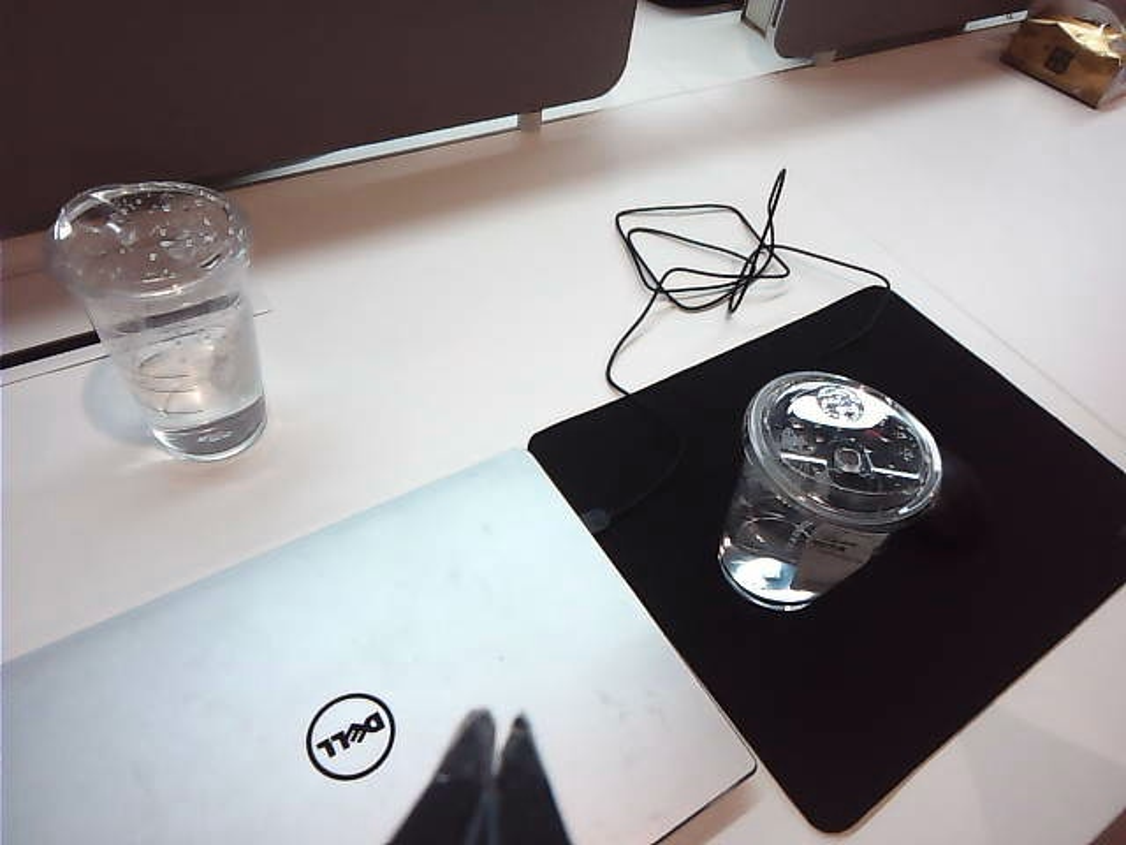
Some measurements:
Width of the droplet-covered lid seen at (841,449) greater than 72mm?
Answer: Yes.
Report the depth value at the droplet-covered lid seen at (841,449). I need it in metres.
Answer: 0.392m.
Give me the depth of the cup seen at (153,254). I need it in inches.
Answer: 15.6in.
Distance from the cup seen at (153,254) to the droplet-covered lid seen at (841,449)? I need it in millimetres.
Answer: 352mm.
